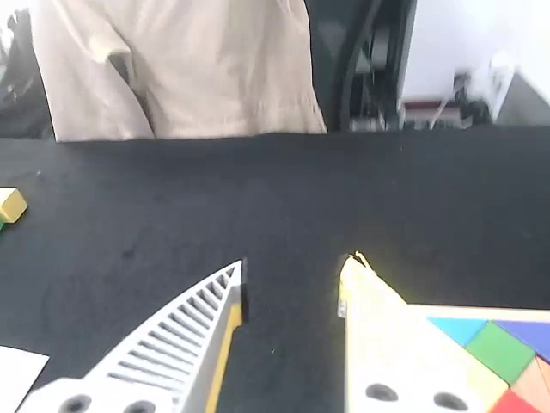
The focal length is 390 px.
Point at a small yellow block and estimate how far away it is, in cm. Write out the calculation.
Position in the image: (13, 206)
Edge pixels: (13, 188), (13, 222)
Size in the image = 222 - 188 = 34 px
Actual size: about 4.0 cm
Depth = focal length * actual size / size in the image = 390 * 4.0 / 34 = 45.9 cm
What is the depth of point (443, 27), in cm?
101.5
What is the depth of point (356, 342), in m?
0.087
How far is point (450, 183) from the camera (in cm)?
43.7
